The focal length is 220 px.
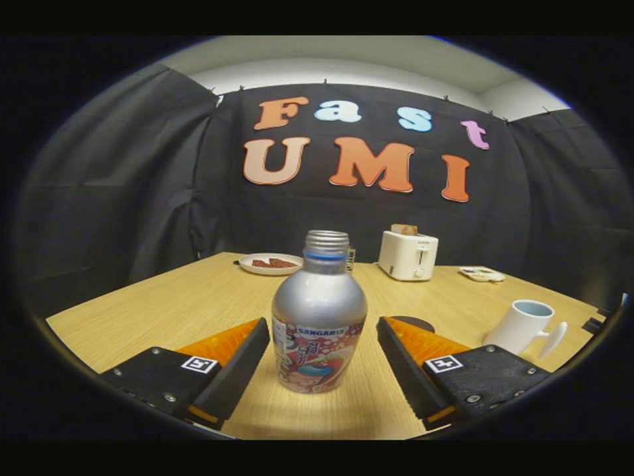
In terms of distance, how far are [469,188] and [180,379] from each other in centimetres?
111.8

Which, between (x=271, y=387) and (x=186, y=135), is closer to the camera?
(x=271, y=387)

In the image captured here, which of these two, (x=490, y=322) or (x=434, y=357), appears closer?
(x=434, y=357)

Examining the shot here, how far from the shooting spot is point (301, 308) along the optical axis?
13.1 cm

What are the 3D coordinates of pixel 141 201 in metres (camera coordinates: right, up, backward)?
(-0.740, 0.186, -0.678)

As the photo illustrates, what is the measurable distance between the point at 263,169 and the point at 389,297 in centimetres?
82.2

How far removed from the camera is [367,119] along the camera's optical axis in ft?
2.760

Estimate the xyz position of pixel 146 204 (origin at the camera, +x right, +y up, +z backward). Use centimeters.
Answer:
(-73.0, 17.5, -70.7)

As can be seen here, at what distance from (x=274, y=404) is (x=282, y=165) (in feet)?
3.181

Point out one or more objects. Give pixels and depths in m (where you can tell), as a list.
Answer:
- silver bottle [318, 317]: 0.128 m
- wooden table [168, 311]: 0.285 m
- dark round coaster [417, 323]
- white cup [524, 324]
- white plate [270, 263]
- white toaster [407, 254]: 0.570 m

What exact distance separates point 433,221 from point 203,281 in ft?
2.947

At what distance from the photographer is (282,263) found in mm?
643

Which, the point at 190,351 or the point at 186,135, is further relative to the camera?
the point at 186,135

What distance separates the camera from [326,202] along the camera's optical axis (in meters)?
0.914

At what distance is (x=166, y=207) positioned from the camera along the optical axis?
0.809 metres

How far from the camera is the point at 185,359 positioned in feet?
0.225

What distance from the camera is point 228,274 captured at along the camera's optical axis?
0.531 metres

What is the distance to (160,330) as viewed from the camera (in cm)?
22.2
